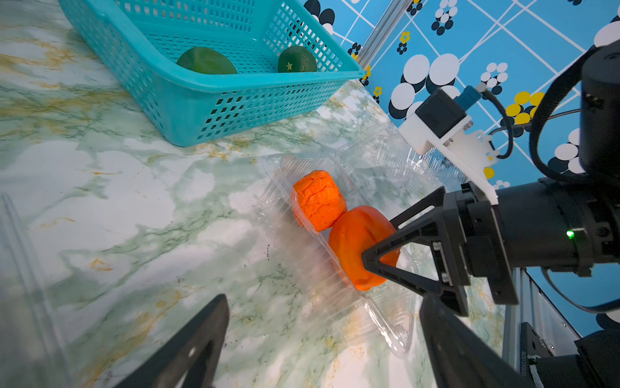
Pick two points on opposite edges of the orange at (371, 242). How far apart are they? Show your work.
Physical span: about 7.0 cm
Edge pixels: (340, 264), (393, 227)
Apparent span = sqrt((393 - 340)^2 + (264 - 227)^2) = 65 px
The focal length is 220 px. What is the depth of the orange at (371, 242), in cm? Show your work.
Depth = focal length * physical span / apparent span = 220 * 7.0 / 65 = 23.7 cm
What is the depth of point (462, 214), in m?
0.157
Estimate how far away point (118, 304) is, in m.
0.142
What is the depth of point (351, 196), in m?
0.349
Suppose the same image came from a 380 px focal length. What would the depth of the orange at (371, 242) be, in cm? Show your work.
Depth = focal length * physical span / apparent span = 380 * 7.0 / 65 = 40.9 cm
